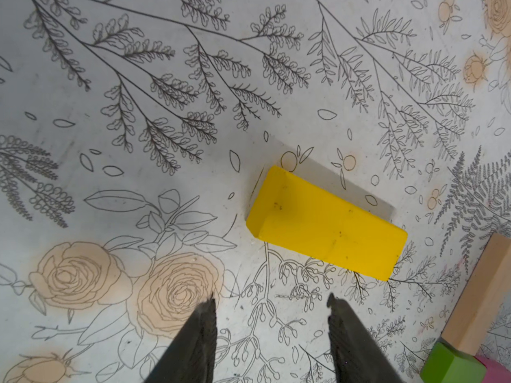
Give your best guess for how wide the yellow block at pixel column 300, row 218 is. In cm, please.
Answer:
2.9 centimetres
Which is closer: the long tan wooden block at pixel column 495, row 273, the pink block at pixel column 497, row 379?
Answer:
the long tan wooden block
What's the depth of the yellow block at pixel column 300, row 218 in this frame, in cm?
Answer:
12.2 centimetres
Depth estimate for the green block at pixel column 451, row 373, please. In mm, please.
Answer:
206 millimetres
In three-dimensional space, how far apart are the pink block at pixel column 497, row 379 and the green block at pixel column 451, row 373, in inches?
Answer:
3.3 inches
